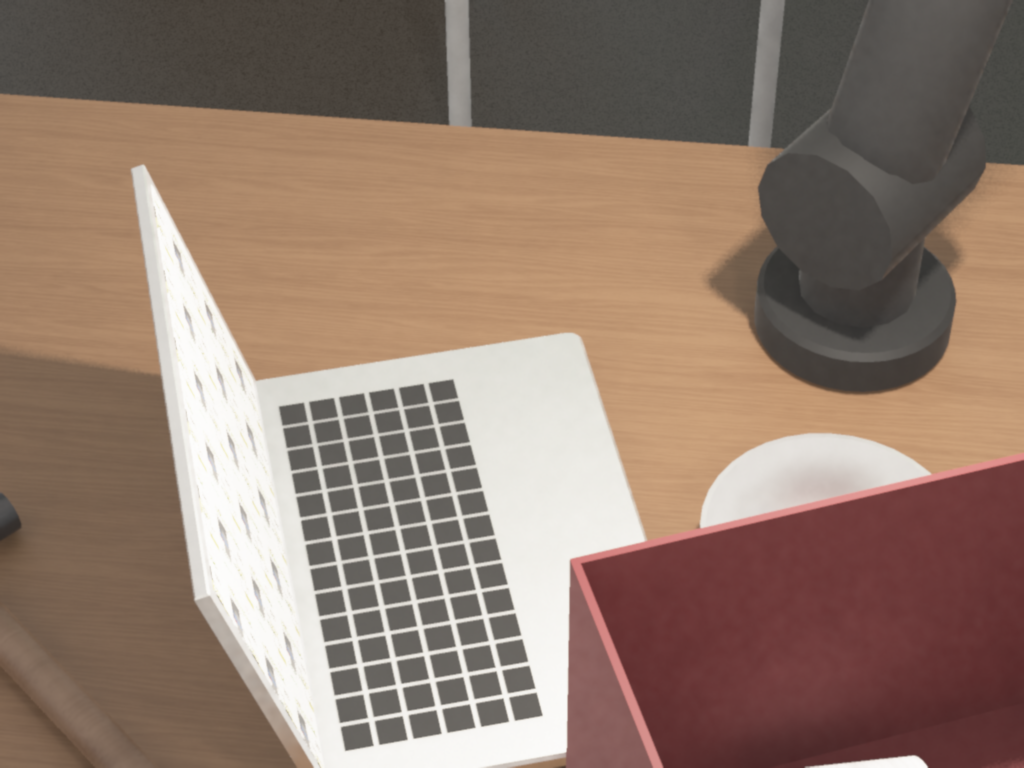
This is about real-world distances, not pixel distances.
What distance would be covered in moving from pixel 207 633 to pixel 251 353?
226 millimetres

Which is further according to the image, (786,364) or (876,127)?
(786,364)

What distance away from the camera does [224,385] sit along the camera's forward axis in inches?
52.82

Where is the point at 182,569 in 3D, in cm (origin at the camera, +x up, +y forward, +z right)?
(-11.0, 137.5, -19.5)

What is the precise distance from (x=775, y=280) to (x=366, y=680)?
39.1cm

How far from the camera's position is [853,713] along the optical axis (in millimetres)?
1256

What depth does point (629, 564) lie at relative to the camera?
3.622 feet

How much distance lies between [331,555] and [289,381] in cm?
14.6

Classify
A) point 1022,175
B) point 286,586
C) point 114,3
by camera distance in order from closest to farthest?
point 286,586 < point 1022,175 < point 114,3

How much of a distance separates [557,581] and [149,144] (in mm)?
494

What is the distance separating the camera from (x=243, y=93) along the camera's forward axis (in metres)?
3.044

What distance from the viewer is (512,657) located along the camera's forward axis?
1313mm

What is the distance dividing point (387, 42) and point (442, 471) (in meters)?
1.785

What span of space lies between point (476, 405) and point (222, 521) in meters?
0.287

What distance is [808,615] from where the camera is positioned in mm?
1178

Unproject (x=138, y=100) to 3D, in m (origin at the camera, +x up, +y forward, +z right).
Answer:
(0.371, 3.035, -0.489)

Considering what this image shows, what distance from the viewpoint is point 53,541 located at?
1390mm

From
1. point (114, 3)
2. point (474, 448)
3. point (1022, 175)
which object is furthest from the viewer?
point (114, 3)

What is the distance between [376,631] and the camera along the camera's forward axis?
4.350 feet

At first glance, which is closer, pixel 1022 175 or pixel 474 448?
pixel 474 448

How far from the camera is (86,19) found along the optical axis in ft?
10.348

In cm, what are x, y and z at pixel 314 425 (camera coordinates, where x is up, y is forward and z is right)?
(-2.6, 143.6, -12.2)
